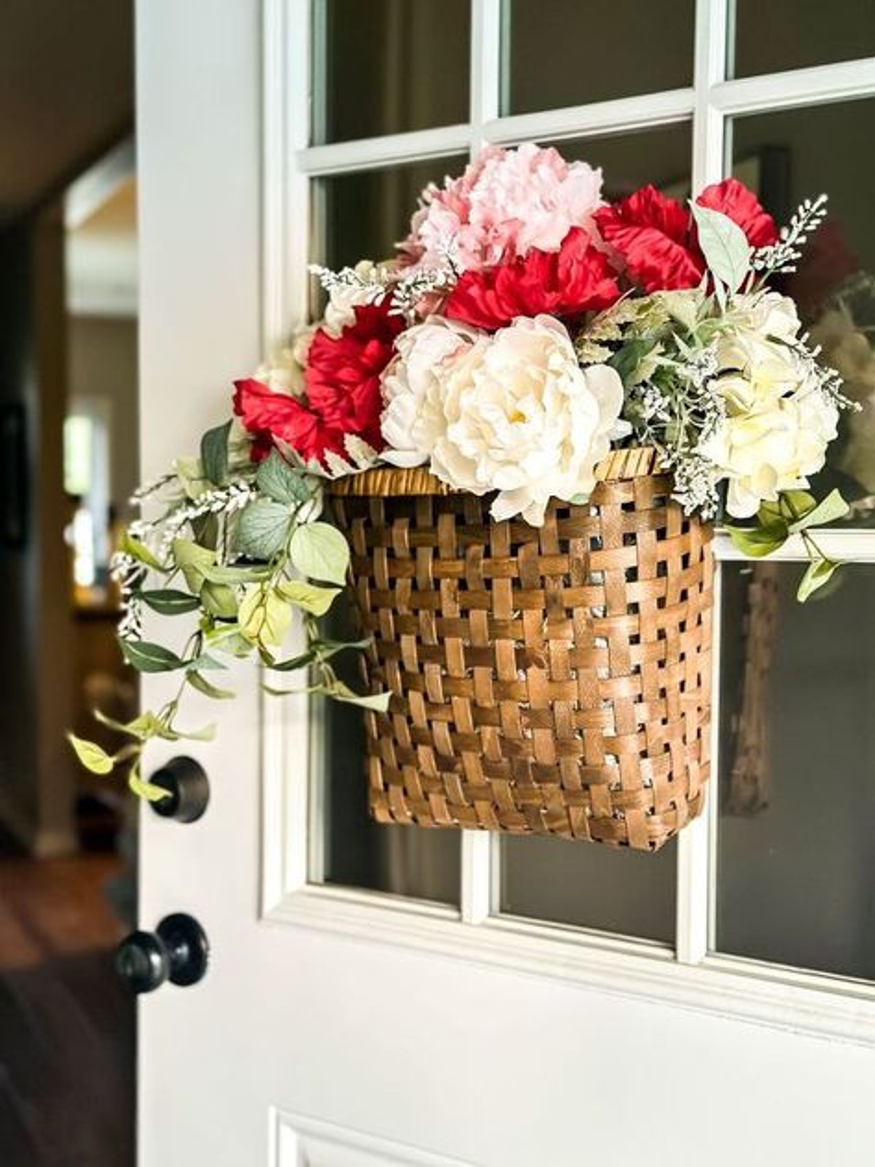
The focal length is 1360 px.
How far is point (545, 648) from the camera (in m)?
0.958
